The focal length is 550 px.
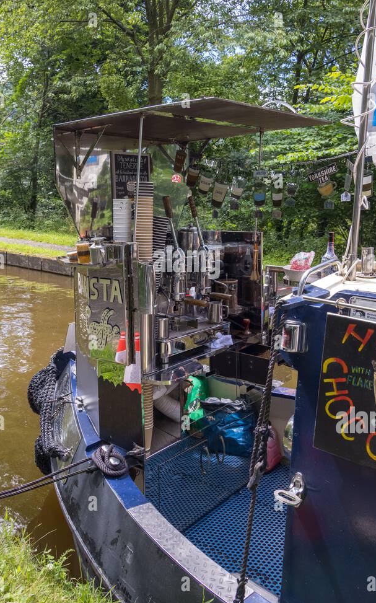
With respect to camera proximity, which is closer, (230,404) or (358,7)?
(230,404)

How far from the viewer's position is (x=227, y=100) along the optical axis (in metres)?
2.88

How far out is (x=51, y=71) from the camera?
1700cm

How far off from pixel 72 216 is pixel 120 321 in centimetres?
108

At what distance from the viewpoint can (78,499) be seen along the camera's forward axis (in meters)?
3.36

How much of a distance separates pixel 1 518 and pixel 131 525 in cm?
203

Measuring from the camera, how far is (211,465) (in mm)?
3505

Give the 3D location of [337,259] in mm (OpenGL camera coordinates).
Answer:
(678, 191, -2496)

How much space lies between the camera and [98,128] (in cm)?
356

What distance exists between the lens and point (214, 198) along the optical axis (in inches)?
176

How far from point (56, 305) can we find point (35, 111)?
988 cm

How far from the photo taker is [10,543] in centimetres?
330

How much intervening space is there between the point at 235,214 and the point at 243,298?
7.86 metres

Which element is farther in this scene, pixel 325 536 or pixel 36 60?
pixel 36 60

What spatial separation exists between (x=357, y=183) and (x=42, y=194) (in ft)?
58.1

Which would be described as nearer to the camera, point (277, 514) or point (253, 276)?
point (277, 514)

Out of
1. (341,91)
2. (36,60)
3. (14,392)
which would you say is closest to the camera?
(14,392)

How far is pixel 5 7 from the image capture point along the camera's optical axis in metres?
12.7

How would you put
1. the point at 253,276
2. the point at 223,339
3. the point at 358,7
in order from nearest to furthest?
1. the point at 223,339
2. the point at 253,276
3. the point at 358,7

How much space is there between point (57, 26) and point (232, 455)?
12.1 m

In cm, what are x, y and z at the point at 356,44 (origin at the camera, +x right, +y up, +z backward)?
(69, 106, -225)

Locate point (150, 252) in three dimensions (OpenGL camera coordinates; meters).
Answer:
(-0.23, 0.29, -3.29)

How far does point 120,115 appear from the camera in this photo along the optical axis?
3.03 metres
